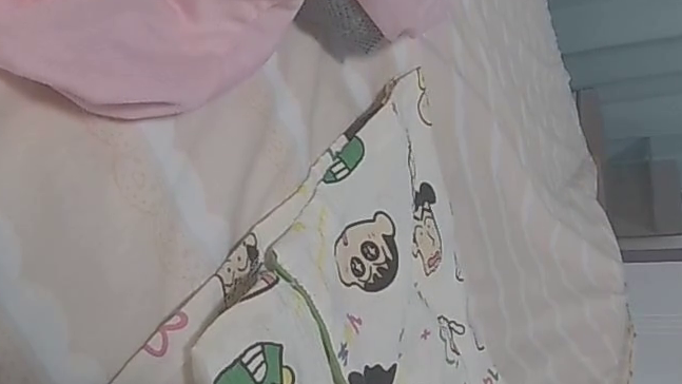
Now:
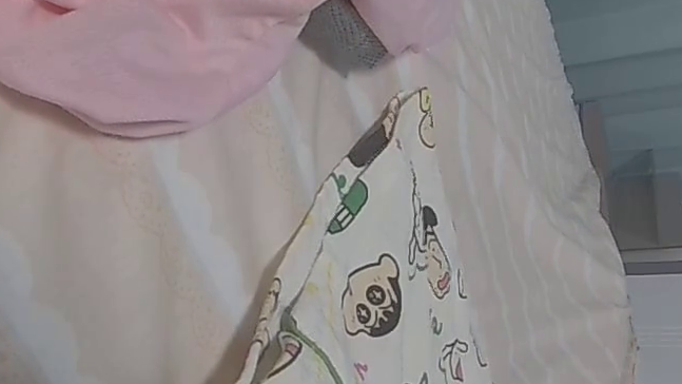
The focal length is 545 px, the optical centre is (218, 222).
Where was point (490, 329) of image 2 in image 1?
[488, 315]
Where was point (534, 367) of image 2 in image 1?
[531, 354]
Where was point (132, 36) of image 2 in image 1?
[125, 18]
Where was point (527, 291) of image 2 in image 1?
[524, 278]
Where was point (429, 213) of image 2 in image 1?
[426, 190]
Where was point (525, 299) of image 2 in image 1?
[522, 285]
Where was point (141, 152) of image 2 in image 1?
[135, 135]
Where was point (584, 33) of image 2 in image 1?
[581, 20]
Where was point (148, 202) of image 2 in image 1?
[142, 185]
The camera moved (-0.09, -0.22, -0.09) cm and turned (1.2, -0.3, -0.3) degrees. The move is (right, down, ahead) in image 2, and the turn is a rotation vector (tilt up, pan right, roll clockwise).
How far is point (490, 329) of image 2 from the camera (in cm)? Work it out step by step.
Match in image 1: (488, 315)
Lens distortion: too large to triangulate
Depth ≈ 47.7 cm
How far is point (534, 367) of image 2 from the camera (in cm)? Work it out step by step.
Match in image 1: (531, 354)
Lens distortion: too large to triangulate
Depth ≈ 58.0 cm
